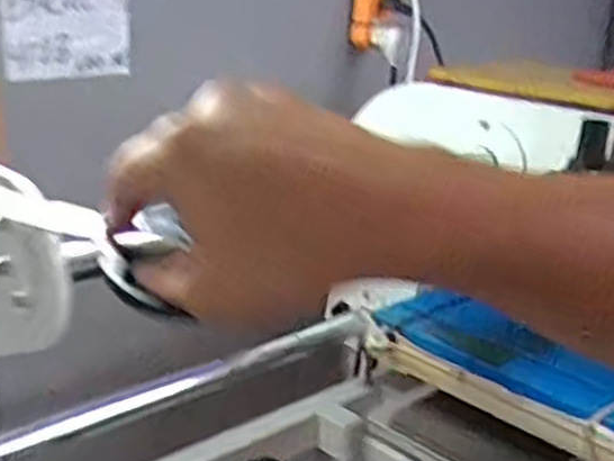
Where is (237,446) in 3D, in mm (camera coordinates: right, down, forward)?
(-95, 297, 1123)

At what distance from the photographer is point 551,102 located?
2.972 feet

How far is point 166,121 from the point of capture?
30.7cm

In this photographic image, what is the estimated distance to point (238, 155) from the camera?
29.1cm

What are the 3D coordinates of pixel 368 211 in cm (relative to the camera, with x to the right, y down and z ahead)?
(2.1, -0.6, 28.4)

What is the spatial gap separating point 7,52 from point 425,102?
20.17 inches

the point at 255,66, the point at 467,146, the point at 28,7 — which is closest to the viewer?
the point at 28,7

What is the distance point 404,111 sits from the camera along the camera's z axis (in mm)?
1116

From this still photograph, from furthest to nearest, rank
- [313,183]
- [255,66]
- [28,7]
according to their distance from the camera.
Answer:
[255,66] → [28,7] → [313,183]

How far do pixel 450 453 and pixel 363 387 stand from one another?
0.386 metres

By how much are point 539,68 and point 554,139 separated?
8.4cm

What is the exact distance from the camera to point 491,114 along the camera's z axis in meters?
0.976

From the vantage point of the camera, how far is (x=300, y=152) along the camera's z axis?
0.955ft

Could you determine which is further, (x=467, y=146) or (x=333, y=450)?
(x=333, y=450)

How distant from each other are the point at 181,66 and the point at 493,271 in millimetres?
915

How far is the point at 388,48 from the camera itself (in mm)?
1282

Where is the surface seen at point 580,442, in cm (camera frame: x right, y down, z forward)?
(27.0, 20.9, 81.1)

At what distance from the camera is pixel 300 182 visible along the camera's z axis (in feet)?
0.926

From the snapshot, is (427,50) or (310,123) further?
(427,50)

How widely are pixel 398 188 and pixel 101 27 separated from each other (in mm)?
778

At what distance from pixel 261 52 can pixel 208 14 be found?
9.5 cm

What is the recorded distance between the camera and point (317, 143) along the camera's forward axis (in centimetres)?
29.5

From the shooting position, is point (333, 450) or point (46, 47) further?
point (333, 450)
